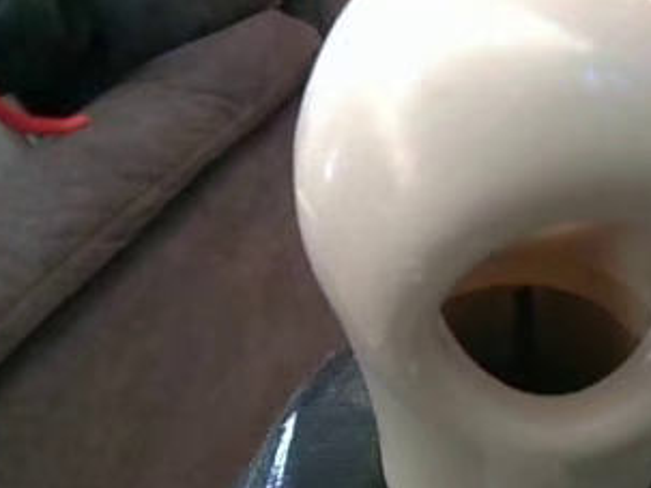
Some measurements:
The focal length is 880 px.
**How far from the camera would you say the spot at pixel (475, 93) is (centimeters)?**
The spot at pixel (475, 93) sits about 5.9 centimeters away.

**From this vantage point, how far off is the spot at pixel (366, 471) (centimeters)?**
Close to 6.5 centimeters.

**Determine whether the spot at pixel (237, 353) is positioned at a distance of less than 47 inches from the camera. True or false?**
true

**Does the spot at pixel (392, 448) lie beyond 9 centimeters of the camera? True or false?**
false

